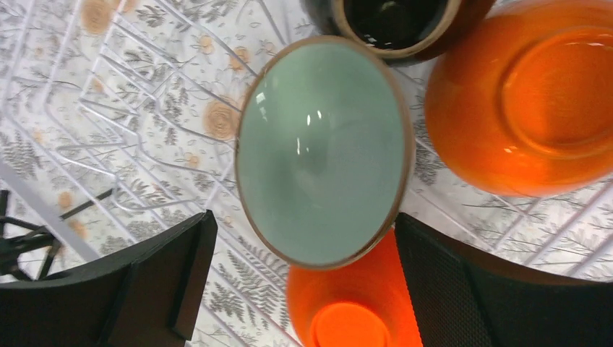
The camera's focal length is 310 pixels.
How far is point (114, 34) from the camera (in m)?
0.31
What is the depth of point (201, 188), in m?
0.30
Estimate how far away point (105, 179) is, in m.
0.34
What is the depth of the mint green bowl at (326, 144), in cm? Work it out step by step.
Physical size ≈ 11.5 cm
Edge pixels: (298, 265), (350, 41)
Size in the image = √((350 − 298)² + (265 − 41)²) = 230 px
Distance = focal length × physical size ÷ size in the image = 310 × 11.5 ÷ 230 = 15.5 cm
